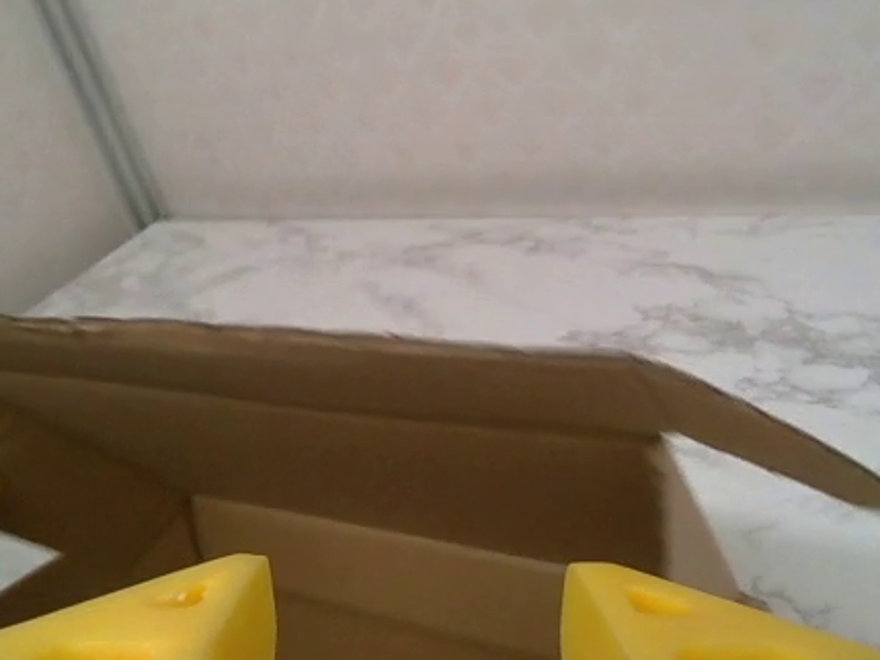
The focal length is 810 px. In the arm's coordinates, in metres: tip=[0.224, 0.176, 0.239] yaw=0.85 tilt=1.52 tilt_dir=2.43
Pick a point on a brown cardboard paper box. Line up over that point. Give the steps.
Brown cardboard paper box: at (89, 429)
Where the gripper would land: below the picture
Offset right in the picture ≈ -0.151 m
Offset up in the picture ≈ 0.181 m
Picture right, in the arm's axes = (cos(yaw), sin(yaw)) = (cos(0.85), sin(0.85)) = (0.660, 0.751)
Picture up, in the arm's axes = (-sin(yaw), cos(yaw)) = (-0.751, 0.660)
Move = offset right × picture right + offset up × picture up = -0.151 × (0.660, 0.751) + 0.181 × (-0.751, 0.660) = (-0.236, 0.006) m
Target = tip + move = (0.224, 0.176) + (-0.236, 0.006) = (-0.012, 0.182) m
Length of the move = √((-0.236)² + 0.006²) = 0.236 m
Lined up already (within 0.02 m)? 0.236 ≥ 0.02, so no
